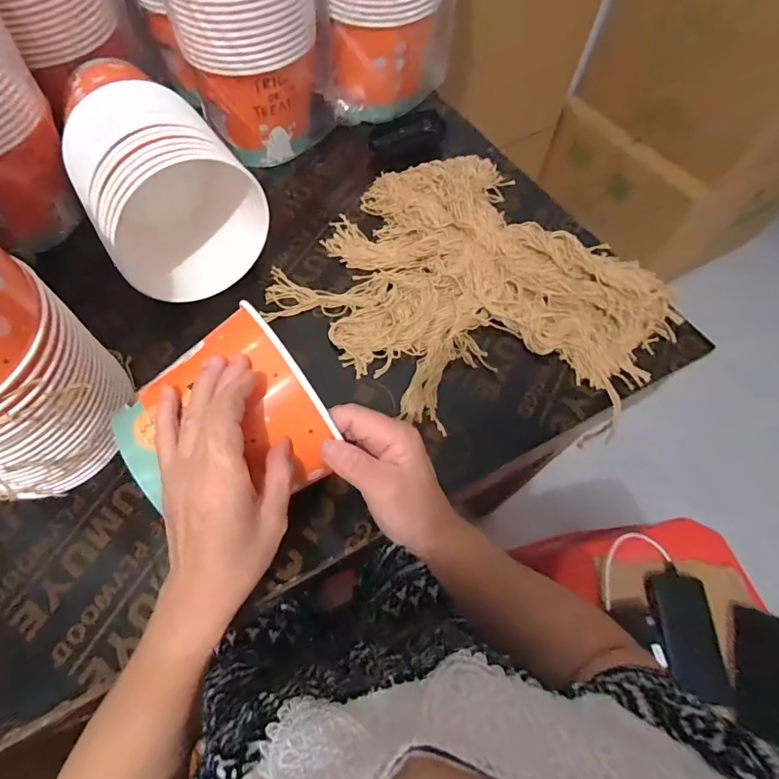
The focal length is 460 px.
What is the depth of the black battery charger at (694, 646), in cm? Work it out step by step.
Edge pixels: (668, 567), (707, 703)
Actual size ≈ 19.8 cm
Size in pixels = √((707 − 668)² + (703 − 567)²) = 141 px
Depth = focal length × actual size ÷ size in pixels = 460 × 19.8 ÷ 141 = 64.6 cm
